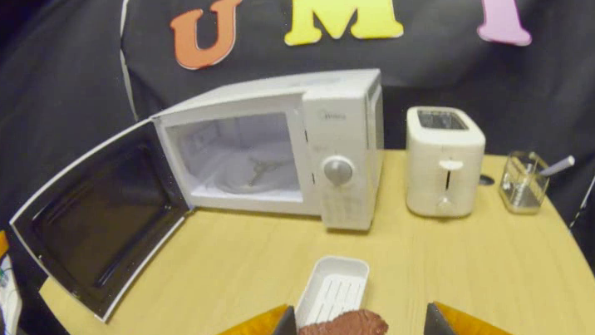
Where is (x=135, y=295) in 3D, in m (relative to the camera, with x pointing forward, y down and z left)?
(0.350, 0.227, 0.299)

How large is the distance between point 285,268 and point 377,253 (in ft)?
0.470

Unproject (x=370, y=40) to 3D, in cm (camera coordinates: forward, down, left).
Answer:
(68.4, -43.5, -18.7)

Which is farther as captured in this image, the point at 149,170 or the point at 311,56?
the point at 311,56

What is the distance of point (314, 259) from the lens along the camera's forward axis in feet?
1.244

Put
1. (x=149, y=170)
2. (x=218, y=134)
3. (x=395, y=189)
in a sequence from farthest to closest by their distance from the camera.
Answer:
(x=218, y=134)
(x=395, y=189)
(x=149, y=170)

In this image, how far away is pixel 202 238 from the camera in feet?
1.558

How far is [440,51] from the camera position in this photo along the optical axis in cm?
61.3

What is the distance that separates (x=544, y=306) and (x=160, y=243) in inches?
25.78

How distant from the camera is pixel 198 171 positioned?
576 mm

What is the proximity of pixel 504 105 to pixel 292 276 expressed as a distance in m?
0.768

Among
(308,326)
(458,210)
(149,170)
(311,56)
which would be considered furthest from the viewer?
(311,56)

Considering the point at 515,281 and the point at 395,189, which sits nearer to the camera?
the point at 515,281

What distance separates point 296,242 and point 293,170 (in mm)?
186

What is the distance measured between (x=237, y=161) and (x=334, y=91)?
14.97 inches

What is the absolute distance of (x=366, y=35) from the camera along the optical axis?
26.84 inches

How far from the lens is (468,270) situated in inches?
11.44

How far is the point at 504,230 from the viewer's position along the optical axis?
13.47 inches

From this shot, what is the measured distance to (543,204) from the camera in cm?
37.2

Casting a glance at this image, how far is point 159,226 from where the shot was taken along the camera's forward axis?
0.470m

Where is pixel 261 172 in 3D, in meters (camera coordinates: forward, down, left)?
(0.577, 0.011, 0.079)

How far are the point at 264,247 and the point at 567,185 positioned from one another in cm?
103.0

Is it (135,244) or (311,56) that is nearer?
(135,244)
